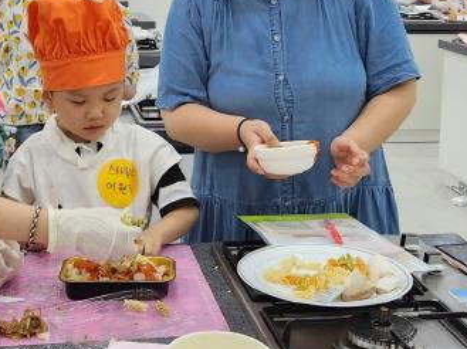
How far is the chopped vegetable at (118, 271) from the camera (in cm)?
131.3
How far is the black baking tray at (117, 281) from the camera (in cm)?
128.5
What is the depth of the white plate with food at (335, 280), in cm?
128.8
